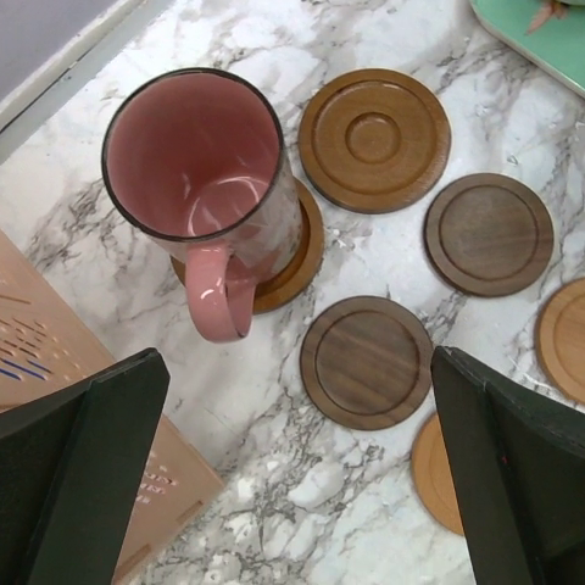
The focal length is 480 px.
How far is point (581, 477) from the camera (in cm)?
6.7
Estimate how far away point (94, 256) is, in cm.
34.7
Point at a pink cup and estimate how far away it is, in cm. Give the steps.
Position in the image: (196, 167)
Endpoints: (145, 84), (272, 276)
Span in the image = √((272 - 145)² + (276 - 84)²) = 230 px
True span ≈ 12.9 cm
Depth = focal length × true span / span in the image = 480 × 12.9 / 230 = 26.9 cm
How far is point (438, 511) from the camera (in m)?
0.302
